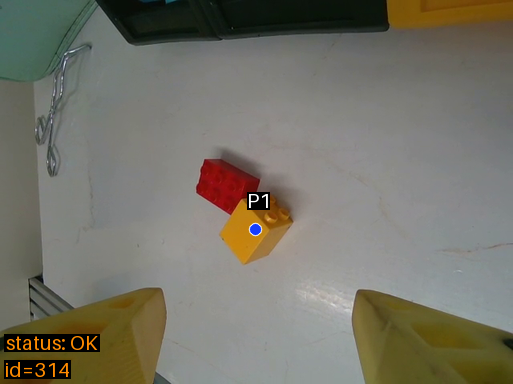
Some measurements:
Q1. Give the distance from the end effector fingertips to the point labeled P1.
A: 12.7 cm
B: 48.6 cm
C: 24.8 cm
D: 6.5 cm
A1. A

